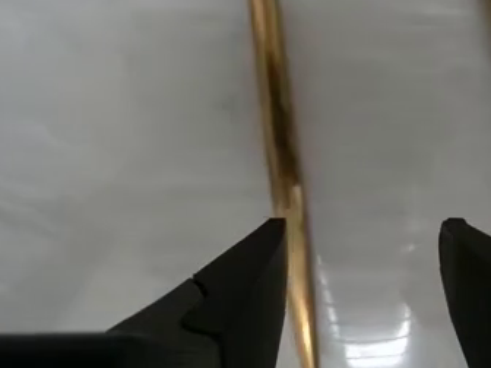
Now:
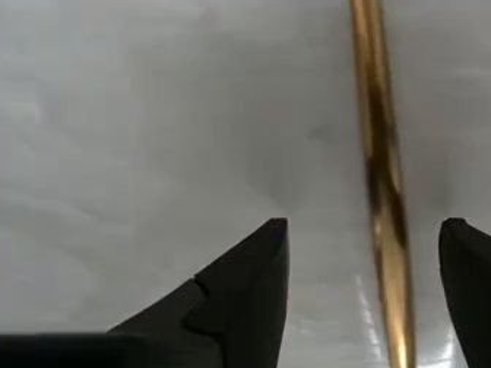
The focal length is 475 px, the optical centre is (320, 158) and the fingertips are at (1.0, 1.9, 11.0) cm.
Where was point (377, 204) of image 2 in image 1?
[283, 174]
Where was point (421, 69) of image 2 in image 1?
[317, 50]
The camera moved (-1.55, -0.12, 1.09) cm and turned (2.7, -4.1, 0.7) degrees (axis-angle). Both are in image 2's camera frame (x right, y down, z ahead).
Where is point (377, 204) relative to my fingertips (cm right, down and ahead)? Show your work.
In image 1: (283, 174)
Lens distortion: small
With the camera's turn undone = (283, 174) rotated by (-2.7, 4.1, -0.7) degrees = (317, 197)
Shift in x = 317 - 377 = -60 px
Pixels from centre = 317 - 320 = -3 px
Depth = (focal length * move right - pixels from centre * move ahead) / shift = (475 * (-1.55) - (-3) * 1.09) / (-60) = (-736.25 - (-3.27)) / (-60) = -732.98 / (-60) = 12.2 cm
Right of the camera = (x - centre x) * depth / focal length = (377 - 320) * 12.2 / 475 = 1.5 cm
Down from the camera = (y - centre y) * depth / focal length = (204 - 158) * 12.2 / 475 = 1.2 cm
Offset = (right, down, depth) - fingertips = (1.5, 1.2, 12.2) - (1.0, 1.9, 11.0) = (0.5, -0.7, 1.2) cm
If I closed now, would that point be between the fingertips? maybe
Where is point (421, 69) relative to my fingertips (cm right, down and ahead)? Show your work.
In image 1: (317, 50)
Lens distortion: small
With the camera's turn undone = (317, 50) rotated by (-2.7, 4.1, -0.7) degrees = (350, 73)
Shift in x = 350 - 421 = -71 px
Pixels from centre = 350 - 320 = 30 px
Depth = (focal length * move right - pixels from centre * move ahead) / shift = (475 * (-1.55) - 30 * 1.09) / (-71) = (-736.25 - 32.7) / (-71) = -768.95 / (-71) = 10.8 cm
Right of the camera = (x - centre x) * depth / focal length = (421 - 320) * 10.8 / 475 = 2.3 cm
Down from the camera = (y - centre y) * depth / focal length = (69 - 158) * 10.8 / 475 = -2.0 cm
Offset = (right, down, depth) - fingertips = (2.3, -2.0, 10.8) - (1.0, 1.9, 11.0) = (1.3, -3.9, -0.2) cm
If I closed now, would that point be between the fingertips? no
